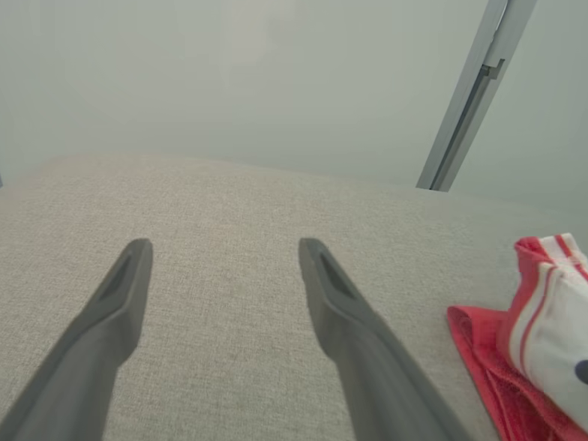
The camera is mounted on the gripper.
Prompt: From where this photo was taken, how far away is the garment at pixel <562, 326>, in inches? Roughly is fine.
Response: About 8 inches.

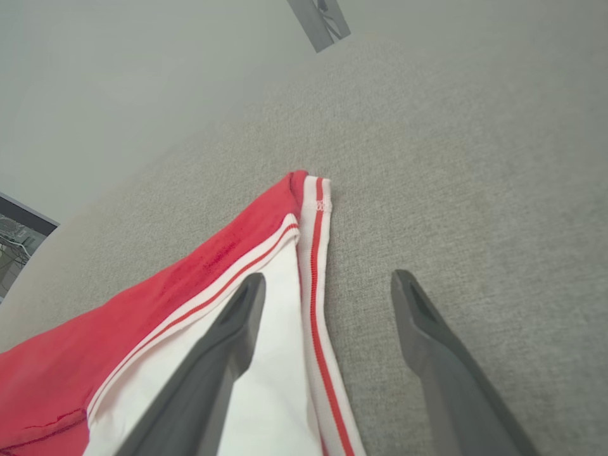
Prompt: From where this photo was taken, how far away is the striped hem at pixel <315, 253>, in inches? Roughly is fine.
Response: About 6 inches.

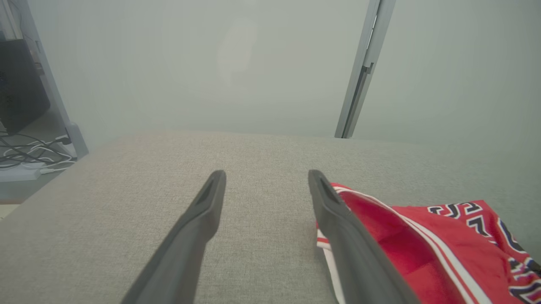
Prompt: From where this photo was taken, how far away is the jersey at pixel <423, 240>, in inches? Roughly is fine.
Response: About 6 inches.

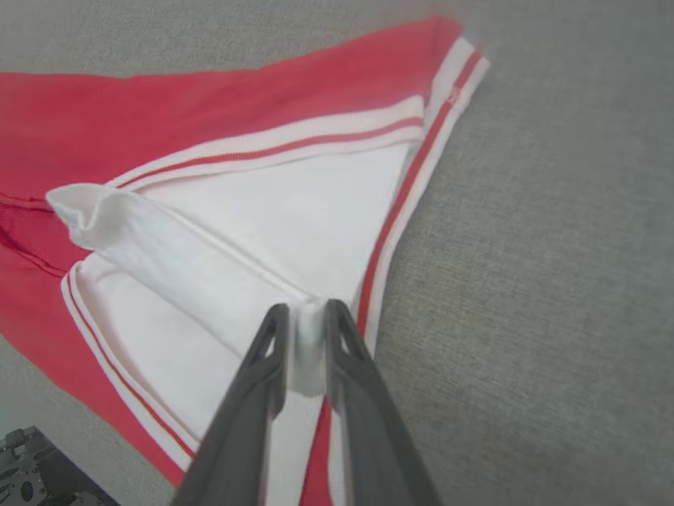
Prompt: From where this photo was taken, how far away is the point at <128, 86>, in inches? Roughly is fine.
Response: About 6 inches.

